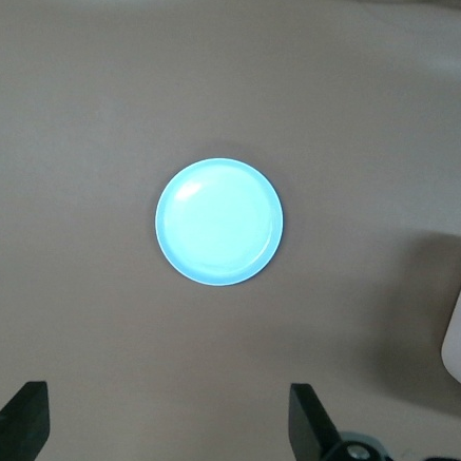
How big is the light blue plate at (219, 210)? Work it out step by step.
Actual span ≈ 18.6 cm
Edge pixels: (218, 158), (218, 285)
Span in pixels = 285 - 158 = 127 px
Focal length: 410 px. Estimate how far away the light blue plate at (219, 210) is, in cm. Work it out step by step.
Depth = focal length * actual span / span in pixels = 410 * 18.6 / 127 = 60.0 cm
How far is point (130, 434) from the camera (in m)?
0.658
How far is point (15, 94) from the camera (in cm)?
62.9
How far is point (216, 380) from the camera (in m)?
0.638
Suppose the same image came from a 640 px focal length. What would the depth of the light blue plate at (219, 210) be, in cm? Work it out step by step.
Depth = focal length * actual span / span in pixels = 640 * 18.6 / 127 = 93.7 cm
